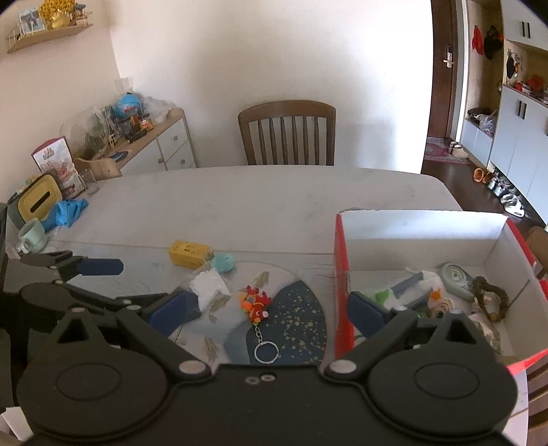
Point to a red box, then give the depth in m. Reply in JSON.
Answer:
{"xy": [341, 268], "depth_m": 0.261}

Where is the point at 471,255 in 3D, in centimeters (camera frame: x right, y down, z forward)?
(32.3, 3.4, 31.1)

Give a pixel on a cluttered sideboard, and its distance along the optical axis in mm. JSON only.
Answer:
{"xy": [154, 143], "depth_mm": 972}

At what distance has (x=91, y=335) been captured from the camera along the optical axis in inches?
2.37

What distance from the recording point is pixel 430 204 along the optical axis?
463 mm

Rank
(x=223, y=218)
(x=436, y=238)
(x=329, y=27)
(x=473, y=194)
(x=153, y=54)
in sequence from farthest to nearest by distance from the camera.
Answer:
(x=473, y=194), (x=153, y=54), (x=329, y=27), (x=223, y=218), (x=436, y=238)

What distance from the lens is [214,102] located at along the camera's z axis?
115.6 centimetres

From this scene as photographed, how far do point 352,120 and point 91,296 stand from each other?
1280 mm

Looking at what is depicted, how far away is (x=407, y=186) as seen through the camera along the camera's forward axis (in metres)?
0.52

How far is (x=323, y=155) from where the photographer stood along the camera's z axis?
3.955 feet

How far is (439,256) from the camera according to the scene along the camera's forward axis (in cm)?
32.4

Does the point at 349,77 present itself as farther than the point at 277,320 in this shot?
Yes

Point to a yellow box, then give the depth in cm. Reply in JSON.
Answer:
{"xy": [190, 253], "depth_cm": 39.4}

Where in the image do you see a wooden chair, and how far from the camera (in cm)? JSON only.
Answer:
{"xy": [287, 108], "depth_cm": 107.0}

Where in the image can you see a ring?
(265, 352)

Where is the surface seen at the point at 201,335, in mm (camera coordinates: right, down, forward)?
(-91, 136, 318)

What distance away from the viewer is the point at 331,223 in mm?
454

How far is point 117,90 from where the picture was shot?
1.05 metres

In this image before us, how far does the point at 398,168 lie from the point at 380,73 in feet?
1.79

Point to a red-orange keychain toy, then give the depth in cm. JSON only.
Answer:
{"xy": [254, 300], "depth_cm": 33.5}

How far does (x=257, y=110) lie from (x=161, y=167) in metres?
0.50

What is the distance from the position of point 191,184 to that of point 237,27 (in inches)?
33.69

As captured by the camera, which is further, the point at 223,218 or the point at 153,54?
the point at 153,54
